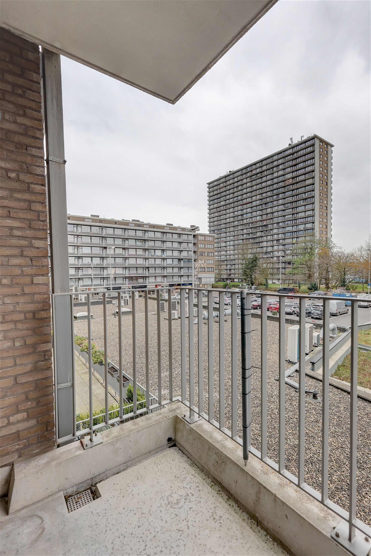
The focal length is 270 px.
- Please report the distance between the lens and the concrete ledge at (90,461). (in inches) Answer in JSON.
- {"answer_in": 56.0}
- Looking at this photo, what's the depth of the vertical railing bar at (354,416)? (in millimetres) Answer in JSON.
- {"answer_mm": 1022}
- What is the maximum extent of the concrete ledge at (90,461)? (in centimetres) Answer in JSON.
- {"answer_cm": 93.2}
